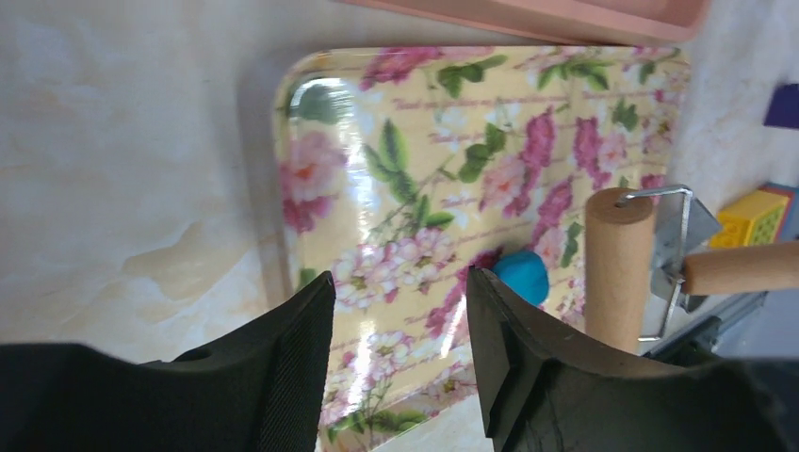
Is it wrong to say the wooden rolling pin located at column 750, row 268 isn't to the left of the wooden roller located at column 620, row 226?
no
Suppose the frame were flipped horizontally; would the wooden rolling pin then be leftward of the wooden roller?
yes
